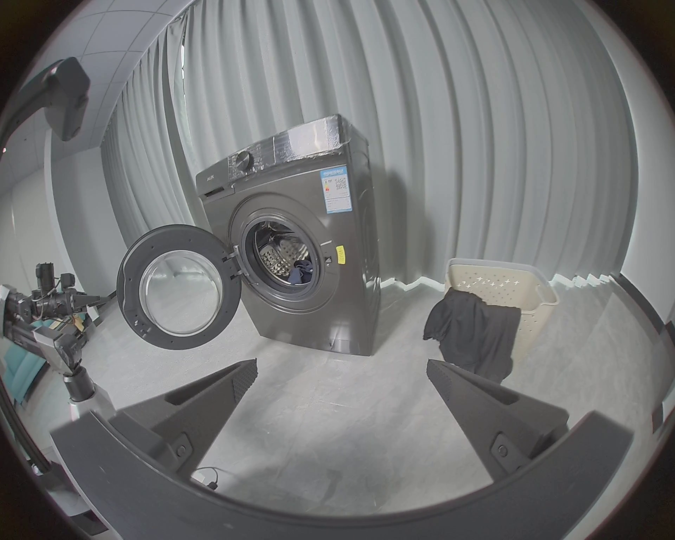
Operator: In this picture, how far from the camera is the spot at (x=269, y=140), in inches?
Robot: 16.5in.
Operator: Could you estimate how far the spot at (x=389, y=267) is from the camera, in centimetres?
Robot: 116.5cm.
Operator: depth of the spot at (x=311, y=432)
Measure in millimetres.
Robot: 490mm.
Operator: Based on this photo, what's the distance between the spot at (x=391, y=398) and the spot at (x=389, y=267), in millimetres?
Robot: 784mm.
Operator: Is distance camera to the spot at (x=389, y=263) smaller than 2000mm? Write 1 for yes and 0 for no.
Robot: 1
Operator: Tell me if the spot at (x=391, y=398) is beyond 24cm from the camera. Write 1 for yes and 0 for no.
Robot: 1
